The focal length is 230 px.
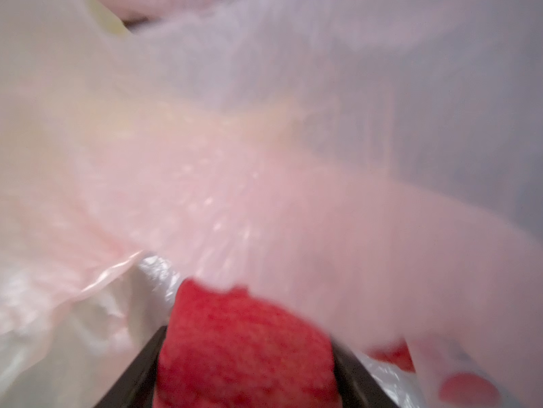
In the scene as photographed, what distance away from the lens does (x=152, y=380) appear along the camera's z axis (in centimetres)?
6.1

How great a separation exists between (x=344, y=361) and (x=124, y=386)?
0.060 m

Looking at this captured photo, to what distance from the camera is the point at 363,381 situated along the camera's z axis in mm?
63

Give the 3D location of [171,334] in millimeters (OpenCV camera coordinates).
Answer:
(-32, 38, 69)

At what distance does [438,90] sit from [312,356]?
22.4 cm

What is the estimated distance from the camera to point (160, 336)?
0.071 metres

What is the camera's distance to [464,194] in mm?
185

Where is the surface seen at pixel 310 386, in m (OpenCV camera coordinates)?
(0.011, 0.048, 0.066)

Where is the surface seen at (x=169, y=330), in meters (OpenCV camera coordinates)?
(-0.033, 0.038, 0.070)

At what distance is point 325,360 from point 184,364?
4.2 cm

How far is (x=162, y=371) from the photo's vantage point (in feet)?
0.211

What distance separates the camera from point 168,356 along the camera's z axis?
2.57 inches

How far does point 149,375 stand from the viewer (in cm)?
6.0

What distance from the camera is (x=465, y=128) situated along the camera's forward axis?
0.196 metres

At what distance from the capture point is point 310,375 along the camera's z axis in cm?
6.7
